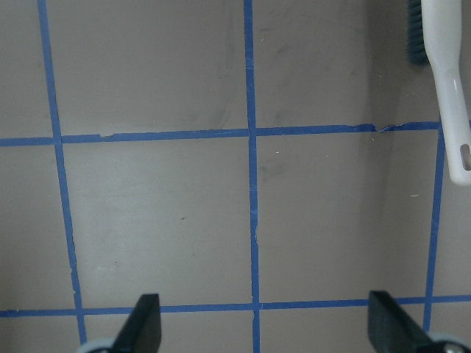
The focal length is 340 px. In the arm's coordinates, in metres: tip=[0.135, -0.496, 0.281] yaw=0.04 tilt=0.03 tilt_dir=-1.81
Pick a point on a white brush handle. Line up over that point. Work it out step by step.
White brush handle: at (440, 14)
Going straight down, the gripper lands at: (249, 193)
Gap right in the image ≈ 0.199 m
Gap up in the image ≈ 0.197 m
Image right, in the arm's axes = (cos(yaw), sin(yaw)) = (cos(0.04), sin(0.04)) = (0.999, 0.040)
Image up, in the arm's axes = (-sin(yaw), cos(yaw)) = (-0.040, 0.999)
Move = gap right * image right + gap up * image up = 0.199 * (0.999, 0.040) + 0.197 * (-0.040, 0.999) = (0.191, 0.205) m
New position = tip + move = (0.135, -0.496) + (0.191, 0.205) = (0.326, -0.291) m
Distance to move = sqrt(0.191^2 + 0.205^2) = 0.280 m
Lined up before the move (within 0.02 m)? 0.280 >= 0.02, so no
